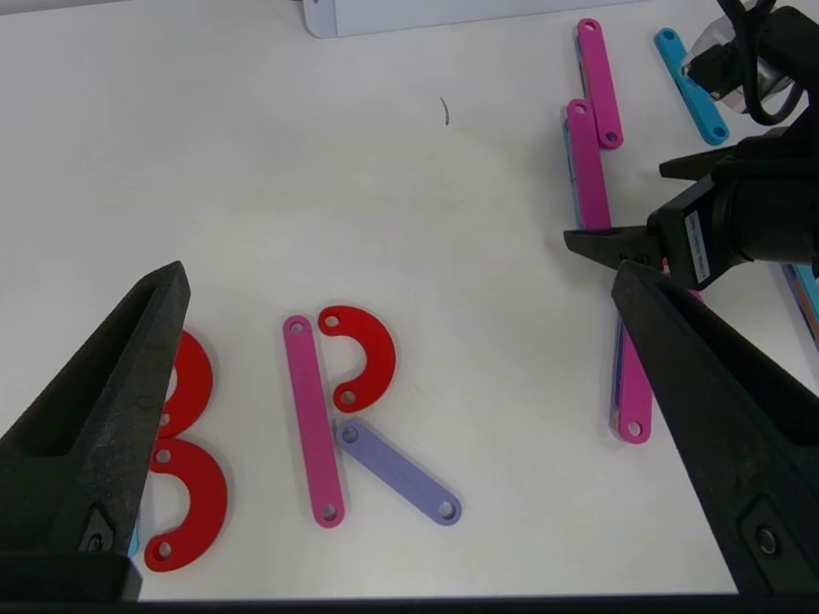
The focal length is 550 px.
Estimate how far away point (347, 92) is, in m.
0.432
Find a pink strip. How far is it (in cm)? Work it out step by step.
Pixel: (313, 420)
Opposite edges: (294, 315), (331, 527)
Apparent size = √((331 - 294)² + (527 - 315)²) = 215 px
True size ≈ 13.0 cm
Depth = focal length · true size / apparent size = 550 · 13.0 / 215 = 33.3 cm
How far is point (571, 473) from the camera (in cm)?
33.7
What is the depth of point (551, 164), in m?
0.421
